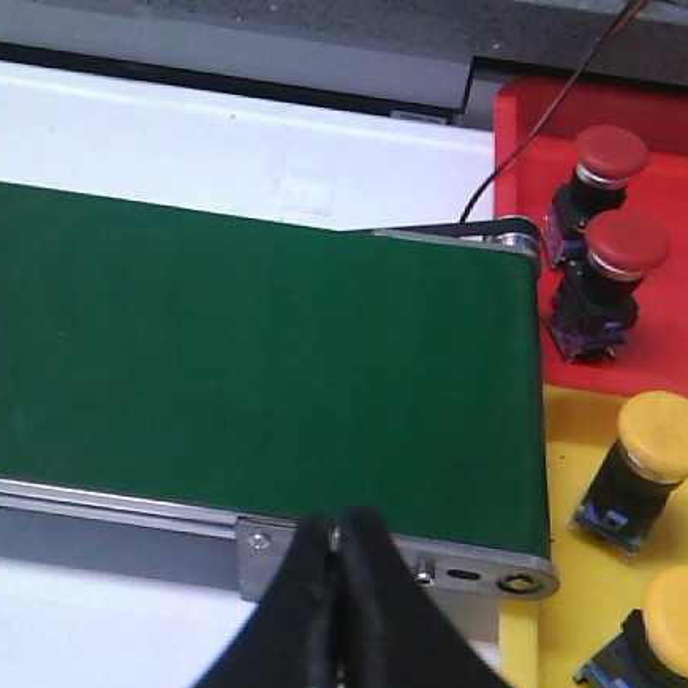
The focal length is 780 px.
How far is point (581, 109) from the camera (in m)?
0.51
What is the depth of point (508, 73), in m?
0.50
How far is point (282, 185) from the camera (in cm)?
48.7
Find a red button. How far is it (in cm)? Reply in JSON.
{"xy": [612, 154], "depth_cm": 39.3}
